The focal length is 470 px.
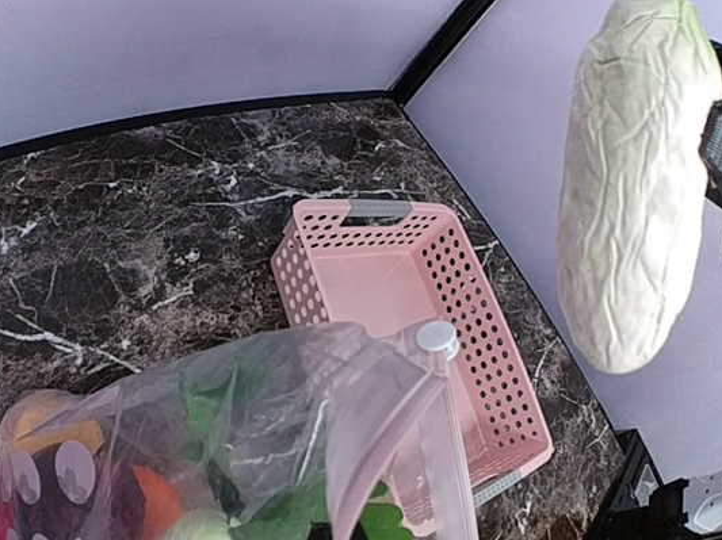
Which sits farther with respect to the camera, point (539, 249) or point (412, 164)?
point (539, 249)

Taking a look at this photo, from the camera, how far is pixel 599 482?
1.850 feet

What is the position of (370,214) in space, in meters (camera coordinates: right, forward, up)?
(0.009, 0.451, 0.054)

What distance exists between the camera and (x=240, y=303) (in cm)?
41.5

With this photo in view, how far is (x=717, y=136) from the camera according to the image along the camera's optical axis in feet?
0.343

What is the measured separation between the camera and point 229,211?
1.510ft

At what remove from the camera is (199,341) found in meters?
0.376

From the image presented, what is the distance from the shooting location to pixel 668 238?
0.119 metres

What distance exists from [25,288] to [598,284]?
391 millimetres

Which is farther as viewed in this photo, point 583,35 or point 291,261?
point 583,35

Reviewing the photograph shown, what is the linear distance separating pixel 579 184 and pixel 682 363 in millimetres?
661

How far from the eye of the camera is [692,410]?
59.7 centimetres

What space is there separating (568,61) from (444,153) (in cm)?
27.6

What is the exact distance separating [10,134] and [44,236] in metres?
0.134

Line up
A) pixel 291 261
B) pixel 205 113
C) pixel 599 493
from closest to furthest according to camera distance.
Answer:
pixel 291 261
pixel 205 113
pixel 599 493

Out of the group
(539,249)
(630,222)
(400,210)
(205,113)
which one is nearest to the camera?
(630,222)

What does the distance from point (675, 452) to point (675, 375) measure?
0.151 metres

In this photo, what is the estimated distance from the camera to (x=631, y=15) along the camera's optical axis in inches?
3.97

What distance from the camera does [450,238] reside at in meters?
0.518

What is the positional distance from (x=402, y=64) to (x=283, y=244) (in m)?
0.478

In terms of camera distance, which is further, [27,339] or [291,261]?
[291,261]

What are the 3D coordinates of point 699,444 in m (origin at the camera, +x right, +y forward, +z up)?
(0.572, 0.596, -0.279)

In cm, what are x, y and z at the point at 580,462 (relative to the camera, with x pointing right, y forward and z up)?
(31.0, 56.1, -26.1)
